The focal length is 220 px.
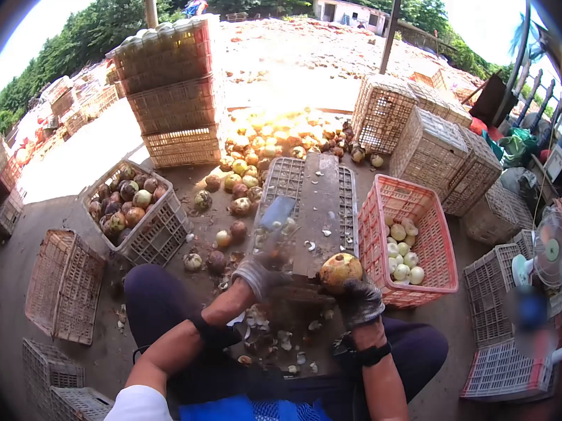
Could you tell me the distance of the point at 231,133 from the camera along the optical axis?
122.8cm

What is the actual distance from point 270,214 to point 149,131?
0.871 m

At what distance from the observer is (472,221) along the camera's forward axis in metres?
0.991

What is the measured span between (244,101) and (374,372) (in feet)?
6.278

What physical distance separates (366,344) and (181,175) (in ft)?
3.941

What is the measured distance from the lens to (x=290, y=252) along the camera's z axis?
0.623 m

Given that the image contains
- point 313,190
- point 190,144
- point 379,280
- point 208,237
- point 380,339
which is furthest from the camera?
point 190,144

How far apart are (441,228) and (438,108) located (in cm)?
89.6

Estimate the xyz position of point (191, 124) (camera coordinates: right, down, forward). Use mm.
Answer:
(-459, -446, 984)

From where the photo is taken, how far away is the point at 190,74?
0.769 meters

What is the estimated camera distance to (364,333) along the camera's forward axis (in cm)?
32.0

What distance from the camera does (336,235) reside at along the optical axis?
0.655m

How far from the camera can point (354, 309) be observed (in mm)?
325

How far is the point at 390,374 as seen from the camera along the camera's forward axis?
270 millimetres

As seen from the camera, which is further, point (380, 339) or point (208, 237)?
point (208, 237)

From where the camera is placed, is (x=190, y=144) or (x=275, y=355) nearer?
(x=275, y=355)

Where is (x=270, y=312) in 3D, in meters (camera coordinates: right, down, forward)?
(-0.040, 0.383, 0.750)

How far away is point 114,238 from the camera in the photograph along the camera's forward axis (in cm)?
61.0

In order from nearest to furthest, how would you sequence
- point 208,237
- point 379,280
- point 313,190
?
1. point 379,280
2. point 313,190
3. point 208,237

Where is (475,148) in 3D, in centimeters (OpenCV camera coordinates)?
(99.5, -34.0, 73.4)

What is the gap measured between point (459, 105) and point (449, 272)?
1309 millimetres

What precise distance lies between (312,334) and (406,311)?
0.435 m
